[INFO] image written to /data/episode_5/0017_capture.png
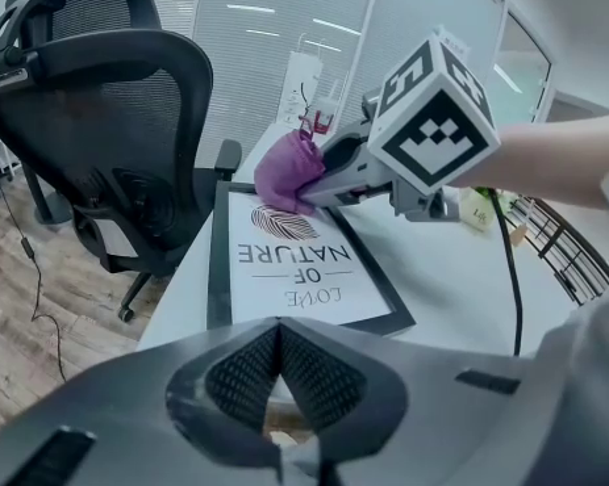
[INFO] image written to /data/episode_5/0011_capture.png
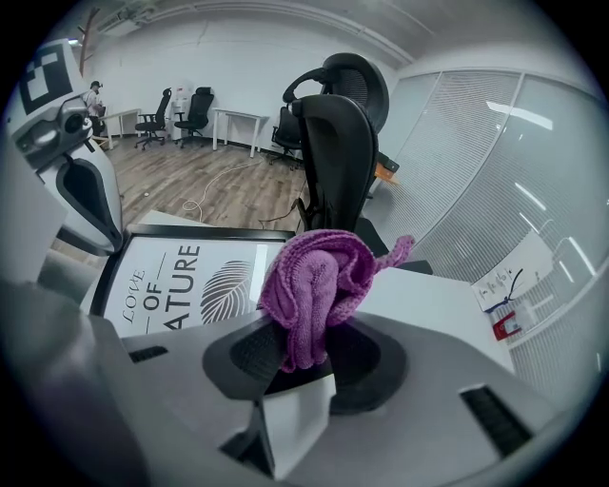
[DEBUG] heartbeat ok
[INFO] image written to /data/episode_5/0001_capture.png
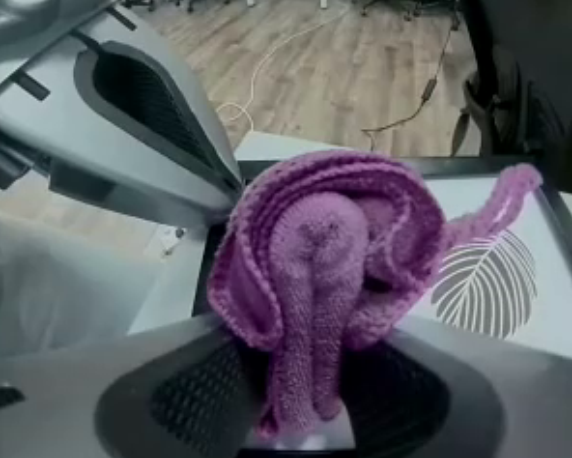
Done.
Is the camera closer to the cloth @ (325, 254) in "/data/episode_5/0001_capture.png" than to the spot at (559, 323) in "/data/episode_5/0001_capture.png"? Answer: Yep
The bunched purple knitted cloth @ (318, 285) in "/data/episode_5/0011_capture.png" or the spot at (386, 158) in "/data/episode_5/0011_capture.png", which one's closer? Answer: The bunched purple knitted cloth @ (318, 285) in "/data/episode_5/0011_capture.png" is nearer.
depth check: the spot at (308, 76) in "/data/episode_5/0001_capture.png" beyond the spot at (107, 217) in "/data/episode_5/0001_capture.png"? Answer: Yep
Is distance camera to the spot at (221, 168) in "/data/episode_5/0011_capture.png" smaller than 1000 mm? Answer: Nope
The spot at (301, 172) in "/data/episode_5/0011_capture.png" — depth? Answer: The depth is 2507 mm.
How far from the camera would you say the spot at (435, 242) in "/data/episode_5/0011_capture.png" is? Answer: Maybe 1067 mm.
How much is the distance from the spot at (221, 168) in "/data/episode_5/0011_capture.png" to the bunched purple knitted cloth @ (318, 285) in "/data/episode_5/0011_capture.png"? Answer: Estimated: 2284 mm.
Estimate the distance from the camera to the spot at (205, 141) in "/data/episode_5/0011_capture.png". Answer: Roughly 2241 mm from the viewpoint.
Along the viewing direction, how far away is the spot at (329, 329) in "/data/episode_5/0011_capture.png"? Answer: Somewhere near 84 mm.
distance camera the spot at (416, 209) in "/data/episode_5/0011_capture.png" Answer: The depth is 1325 mm.
